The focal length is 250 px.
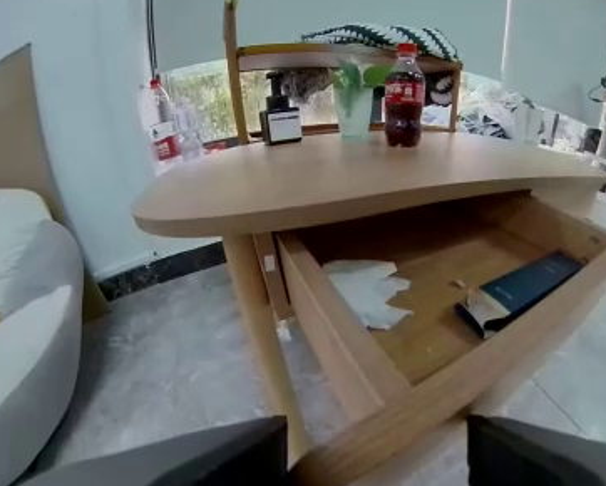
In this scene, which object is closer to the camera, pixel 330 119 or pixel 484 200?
pixel 484 200

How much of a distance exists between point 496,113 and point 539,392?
4.650 ft

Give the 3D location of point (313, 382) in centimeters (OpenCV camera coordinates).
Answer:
(1.0, 31.6, 53.0)

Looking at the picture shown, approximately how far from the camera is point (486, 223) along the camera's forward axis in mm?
336

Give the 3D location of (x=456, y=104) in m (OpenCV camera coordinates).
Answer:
(0.474, -0.499, 0.727)

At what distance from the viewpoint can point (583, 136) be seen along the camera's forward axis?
4.847 feet

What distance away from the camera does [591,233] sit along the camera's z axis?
0.18 metres

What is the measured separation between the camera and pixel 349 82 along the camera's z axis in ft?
1.52

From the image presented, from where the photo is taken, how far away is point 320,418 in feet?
1.47

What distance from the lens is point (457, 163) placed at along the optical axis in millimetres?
272

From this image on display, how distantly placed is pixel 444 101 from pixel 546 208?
77.9cm

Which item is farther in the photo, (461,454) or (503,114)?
(503,114)

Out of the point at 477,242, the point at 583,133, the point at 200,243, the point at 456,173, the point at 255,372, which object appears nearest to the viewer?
the point at 456,173

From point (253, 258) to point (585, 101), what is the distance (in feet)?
9.61

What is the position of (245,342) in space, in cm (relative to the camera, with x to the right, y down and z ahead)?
(-16.8, 26.4, 67.8)

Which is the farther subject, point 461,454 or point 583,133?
point 583,133

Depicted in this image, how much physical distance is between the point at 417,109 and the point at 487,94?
4.338 feet

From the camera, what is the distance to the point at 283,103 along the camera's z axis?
50.1cm

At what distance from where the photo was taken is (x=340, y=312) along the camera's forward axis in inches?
4.42

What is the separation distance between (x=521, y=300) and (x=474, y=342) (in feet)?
0.14

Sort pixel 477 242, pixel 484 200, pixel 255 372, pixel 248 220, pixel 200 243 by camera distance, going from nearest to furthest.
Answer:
pixel 248 220, pixel 477 242, pixel 484 200, pixel 255 372, pixel 200 243

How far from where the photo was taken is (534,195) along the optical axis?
0.877 ft

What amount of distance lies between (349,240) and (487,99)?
1.49 m
